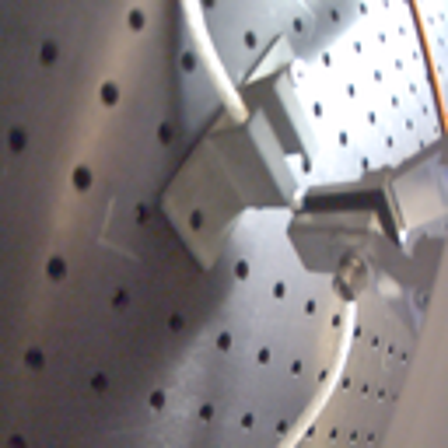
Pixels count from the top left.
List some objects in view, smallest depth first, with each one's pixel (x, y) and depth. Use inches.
1. white cable: [225, 89], 5.1 in
2. metal bracket: [232, 169], 5.7 in

